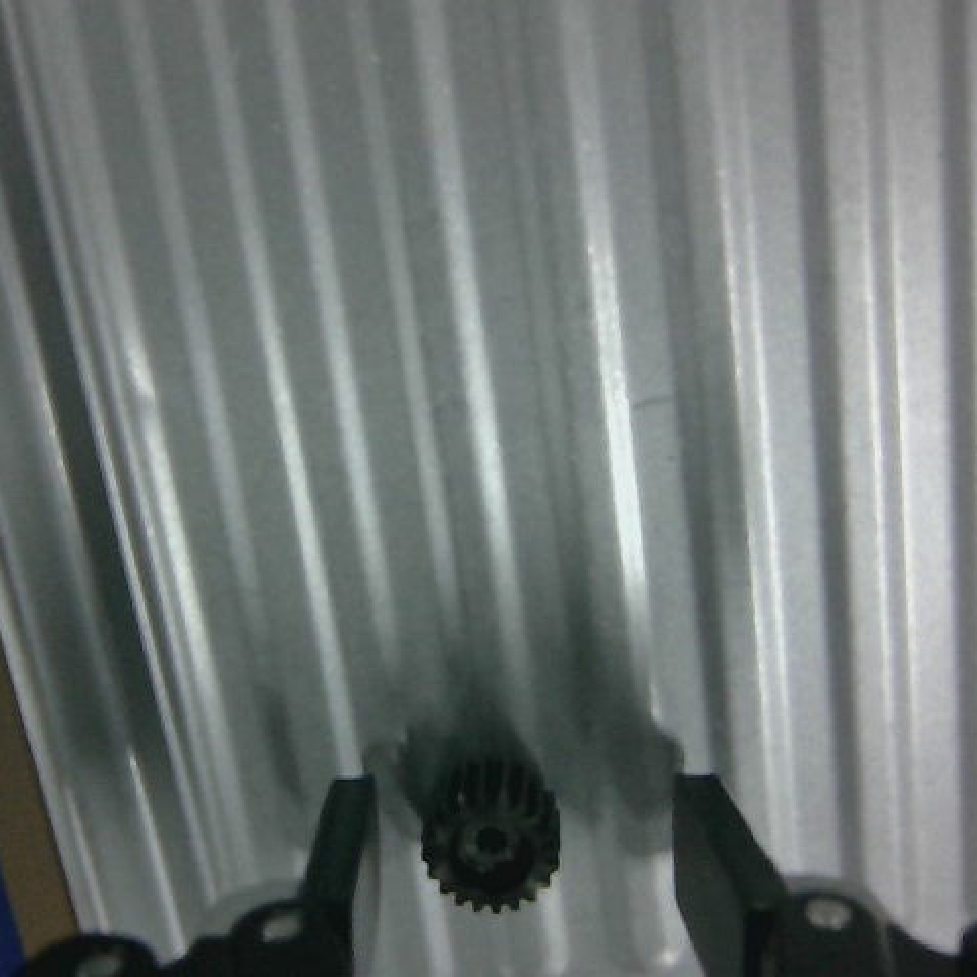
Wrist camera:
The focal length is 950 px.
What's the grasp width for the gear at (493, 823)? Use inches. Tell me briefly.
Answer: About 0.8 inches across.
